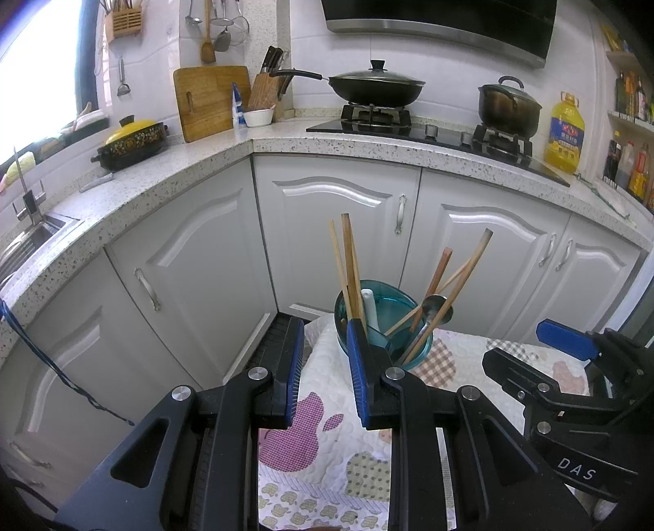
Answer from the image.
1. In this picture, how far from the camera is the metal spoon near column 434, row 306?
27.2 cm
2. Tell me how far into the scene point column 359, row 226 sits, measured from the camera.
67.3 cm
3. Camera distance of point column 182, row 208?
45.7 cm
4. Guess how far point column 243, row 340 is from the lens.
82.7 cm
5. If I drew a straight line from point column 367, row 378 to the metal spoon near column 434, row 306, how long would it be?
22.6 cm
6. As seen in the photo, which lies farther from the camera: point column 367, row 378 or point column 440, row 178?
Point column 440, row 178
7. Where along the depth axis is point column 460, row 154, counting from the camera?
46.9 cm
